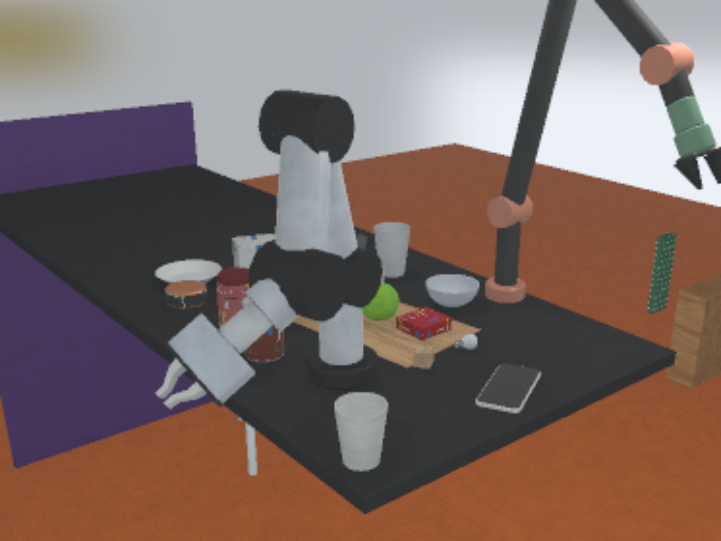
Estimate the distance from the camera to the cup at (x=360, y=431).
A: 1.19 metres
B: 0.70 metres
A: 1.19 metres
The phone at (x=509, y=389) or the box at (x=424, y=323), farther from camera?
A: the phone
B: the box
B: the box
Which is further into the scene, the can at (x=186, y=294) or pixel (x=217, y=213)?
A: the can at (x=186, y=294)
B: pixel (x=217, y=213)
B: pixel (x=217, y=213)
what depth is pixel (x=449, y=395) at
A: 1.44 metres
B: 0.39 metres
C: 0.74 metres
A: 1.44 metres
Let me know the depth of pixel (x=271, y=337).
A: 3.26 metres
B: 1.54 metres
B: 1.54 metres
